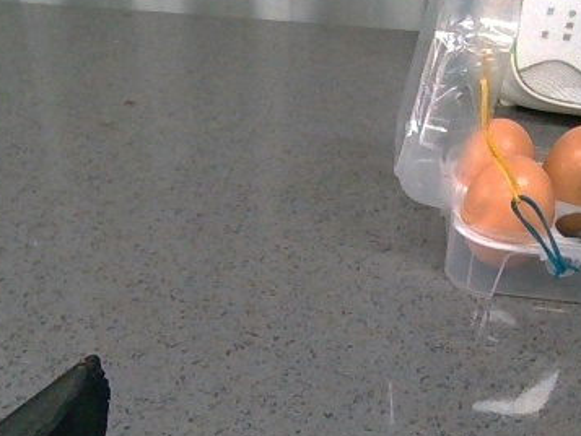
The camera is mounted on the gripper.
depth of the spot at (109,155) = 443mm
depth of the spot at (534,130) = 499mm
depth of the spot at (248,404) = 251mm
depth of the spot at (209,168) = 430mm
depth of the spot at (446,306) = 307mm
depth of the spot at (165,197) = 394mm
